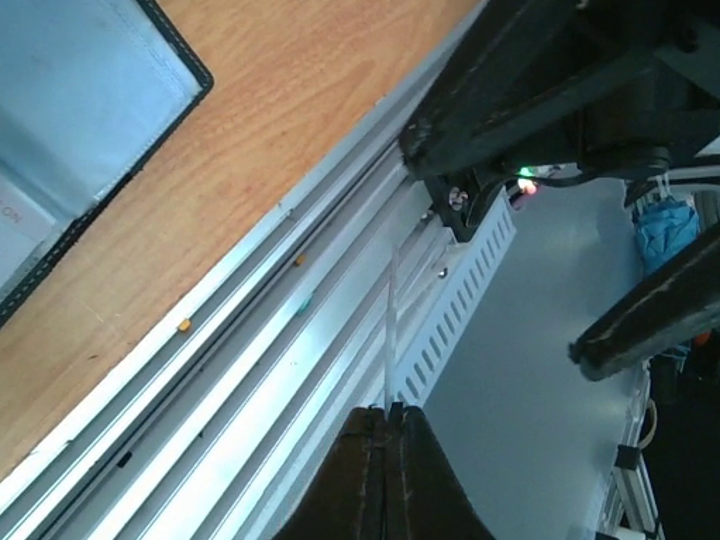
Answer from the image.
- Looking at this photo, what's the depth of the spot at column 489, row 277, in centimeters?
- 41 cm.
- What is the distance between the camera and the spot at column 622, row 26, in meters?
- 0.12 m.
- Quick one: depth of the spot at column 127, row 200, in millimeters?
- 206 mm.
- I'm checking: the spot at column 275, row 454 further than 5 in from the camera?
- Yes.
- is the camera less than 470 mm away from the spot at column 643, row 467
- No.
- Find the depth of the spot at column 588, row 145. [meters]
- 0.34 m.
